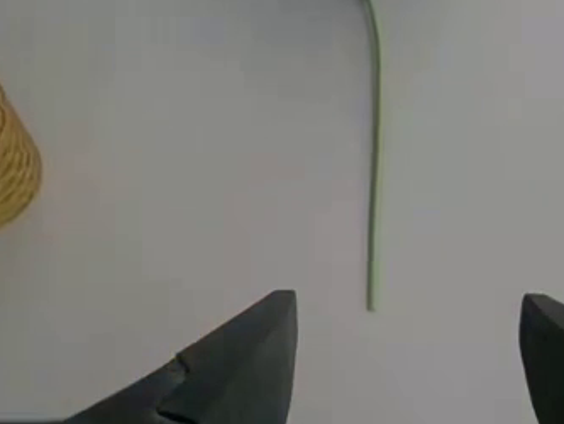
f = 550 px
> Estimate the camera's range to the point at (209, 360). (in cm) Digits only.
7.5
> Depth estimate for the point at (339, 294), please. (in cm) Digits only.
27.5
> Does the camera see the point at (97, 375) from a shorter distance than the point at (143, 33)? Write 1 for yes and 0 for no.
1
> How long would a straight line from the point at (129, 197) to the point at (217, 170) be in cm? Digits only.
4.4
